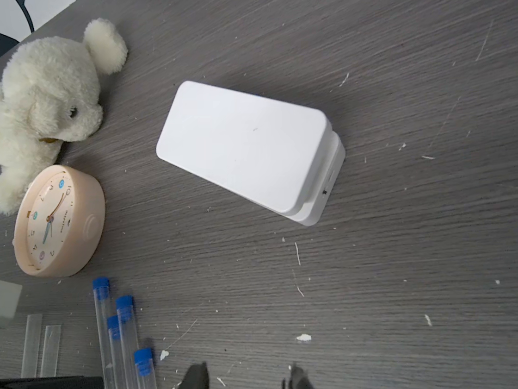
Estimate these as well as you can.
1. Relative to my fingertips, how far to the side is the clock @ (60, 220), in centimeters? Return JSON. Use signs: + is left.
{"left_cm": 22.6}
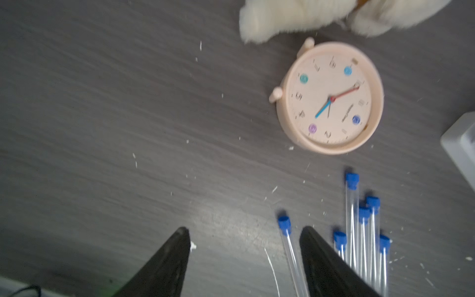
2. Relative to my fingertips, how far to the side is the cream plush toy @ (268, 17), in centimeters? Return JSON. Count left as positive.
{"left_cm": -2.9}
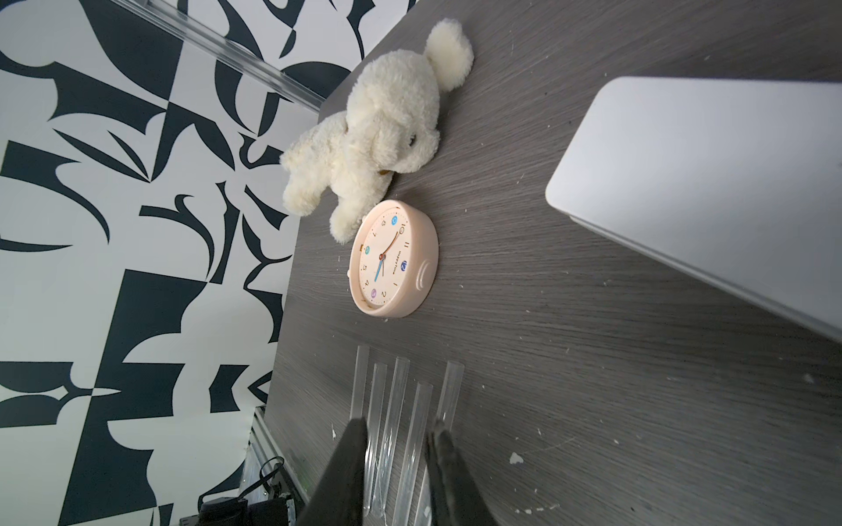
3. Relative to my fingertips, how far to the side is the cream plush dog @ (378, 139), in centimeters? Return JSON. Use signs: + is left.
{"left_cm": 3.0}
